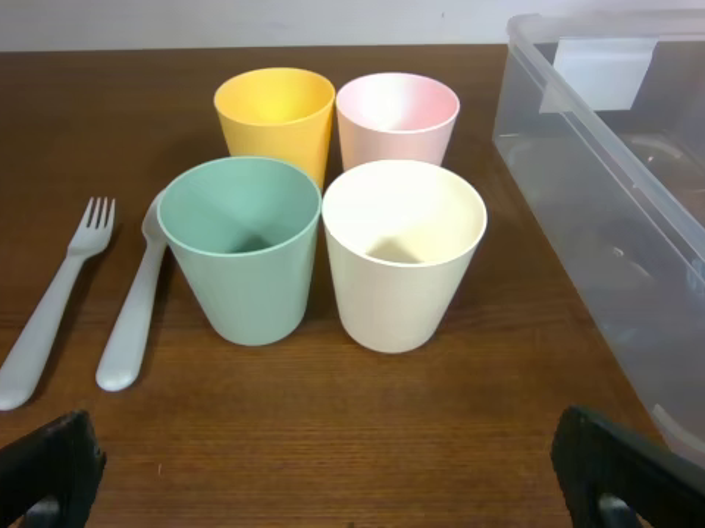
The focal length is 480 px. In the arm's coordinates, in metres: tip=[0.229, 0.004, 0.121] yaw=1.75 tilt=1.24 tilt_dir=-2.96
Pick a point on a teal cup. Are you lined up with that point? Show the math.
Teal cup: pixel (240, 204)
Where the gripper would land, going straight down: below the picture
Error right in the picture ~ -0.052 m
Error up in the picture ~ 0.172 m
Picture right, in the arm's axes = (cos(yaw), sin(yaw)) = (cos(1.75), sin(1.75)) = (-0.178, 0.984)
Picture up, in the arm's axes = (-sin(yaw), cos(yaw)) = (-0.984, -0.178)
Move = error right * picture right + error up * picture up = -0.052 * (-0.178, 0.984) + 0.172 * (-0.984, -0.178) = (-0.160, -0.082) m
Target = tip + move = (0.229, 0.004) + (-0.160, -0.082) = (0.069, -0.078) m
Length of the move = sqrt((-0.160)**2 + (-0.082)**2) = 0.180 m
Lined up (within 0.02 m)? 0.180 >= 0.02, so no
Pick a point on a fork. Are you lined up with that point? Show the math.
Fork: pixel (22, 368)
Where the gripper would land, going straight down: below the picture
Error right in the picture ~ -0.165 m
Error up in the picture ~ 0.095 m
Picture right, in the arm's axes = (cos(yaw), sin(yaw)) = (cos(1.75), sin(1.75)) = (-0.178, 0.984)
Picture up, in the arm's axes = (-sin(yaw), cos(yaw)) = (-0.984, -0.178)
Move = error right * picture right + error up * picture up = -0.165 * (-0.178, 0.984) + 0.095 * (-0.984, -0.178) = (-0.064, -0.179) m
Target = tip + move = (0.229, 0.004) + (-0.064, -0.179) = (0.165, -0.175) m
Length of the move = sqrt((-0.064)**2 + (-0.179)**2) = 0.190 m
Lined up (within 0.02 m)? 0.190 >= 0.02, so no
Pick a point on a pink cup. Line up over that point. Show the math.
Pink cup: pixel (397, 107)
Where the gripper would land, going straight down: below the picture
Error right in the picture ~ 0.045 m
Error up in the picture ~ 0.268 m
Picture right, in the arm's axes = (cos(yaw), sin(yaw)) = (cos(1.75), sin(1.75)) = (-0.178, 0.984)
Picture up, in the arm's axes = (-sin(yaw), cos(yaw)) = (-0.984, -0.178)
Move = error right * picture right + error up * picture up = 0.045 * (-0.178, 0.984) + 0.268 * (-0.984, -0.178) = (-0.272, -0.003) m
Target = tip + move = (0.229, 0.004) + (-0.272, -0.003) = (-0.043, 0.001) m
Length of the move = sqrt((-0.272)**2 + (-0.003)**2) = 0.272 m
Already lined up (within 0.02 m)? 0.272 >= 0.02, so no
